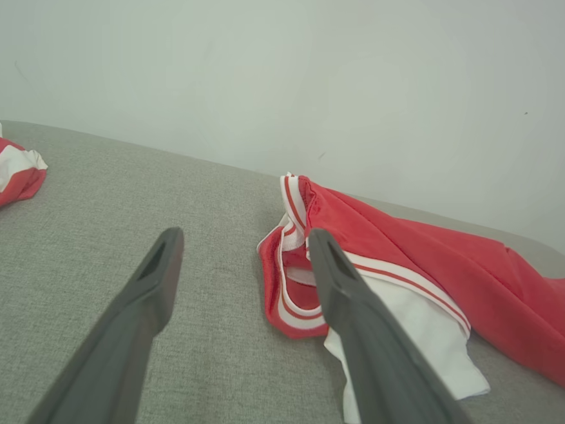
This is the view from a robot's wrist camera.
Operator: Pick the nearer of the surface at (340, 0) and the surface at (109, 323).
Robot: It's the surface at (109, 323).
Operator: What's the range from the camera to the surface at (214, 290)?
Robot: It's about 23.1 cm away.
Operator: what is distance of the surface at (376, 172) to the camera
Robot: About 73.4 cm from the camera.
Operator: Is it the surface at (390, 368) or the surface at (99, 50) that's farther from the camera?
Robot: I'd go with the surface at (99, 50).
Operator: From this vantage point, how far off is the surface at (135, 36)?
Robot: Approximately 52.2 cm.
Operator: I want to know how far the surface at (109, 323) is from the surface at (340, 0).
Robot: Close to 63.8 cm.
